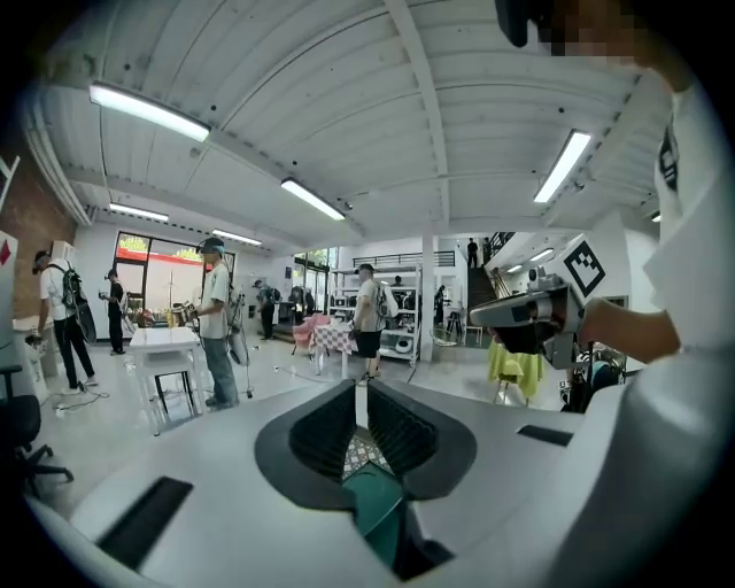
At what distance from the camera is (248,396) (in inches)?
63.92

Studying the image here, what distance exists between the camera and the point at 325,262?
506.7cm

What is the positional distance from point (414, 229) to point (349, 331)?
260.7 centimetres

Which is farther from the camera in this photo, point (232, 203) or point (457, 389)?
point (232, 203)

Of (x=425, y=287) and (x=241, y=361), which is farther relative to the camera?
(x=425, y=287)

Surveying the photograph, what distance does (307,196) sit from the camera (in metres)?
2.012

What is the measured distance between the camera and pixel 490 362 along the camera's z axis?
1697mm

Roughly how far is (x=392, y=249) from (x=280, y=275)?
3.578 meters

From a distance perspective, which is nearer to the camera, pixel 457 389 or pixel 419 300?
pixel 457 389

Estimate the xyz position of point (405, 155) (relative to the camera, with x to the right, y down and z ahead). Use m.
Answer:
(0.487, -1.638, 1.692)

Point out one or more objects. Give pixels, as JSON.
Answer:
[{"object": "green box", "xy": [373, 505]}]

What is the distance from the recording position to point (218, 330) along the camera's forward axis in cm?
123.1

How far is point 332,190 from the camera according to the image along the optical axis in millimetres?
2447

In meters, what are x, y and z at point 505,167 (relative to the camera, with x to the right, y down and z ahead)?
(1.788, -1.616, 1.531)

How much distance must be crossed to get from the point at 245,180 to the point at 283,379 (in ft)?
9.772

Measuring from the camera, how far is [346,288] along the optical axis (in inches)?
145.68

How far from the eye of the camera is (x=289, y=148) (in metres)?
1.549

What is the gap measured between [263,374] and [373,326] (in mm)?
1825
